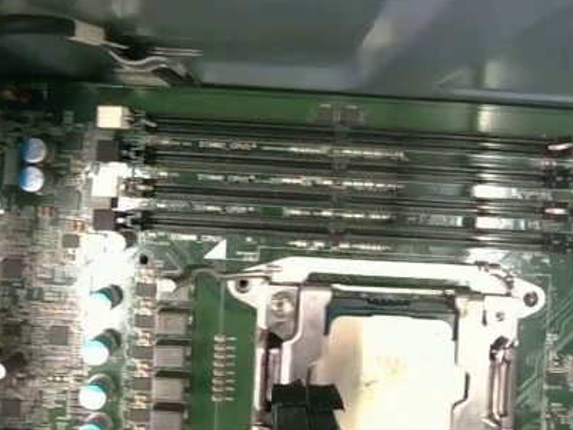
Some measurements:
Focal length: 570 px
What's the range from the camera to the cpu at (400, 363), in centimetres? Roughly 18.2 centimetres.
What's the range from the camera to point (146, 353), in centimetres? Roughly 18.5 centimetres.
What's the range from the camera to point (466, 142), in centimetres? Roughly 18.6 centimetres.
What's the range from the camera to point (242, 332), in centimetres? Roughly 18.7 centimetres.
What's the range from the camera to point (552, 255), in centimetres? Roughly 19.1 centimetres.
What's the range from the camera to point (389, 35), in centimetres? Roughly 12.9 centimetres.
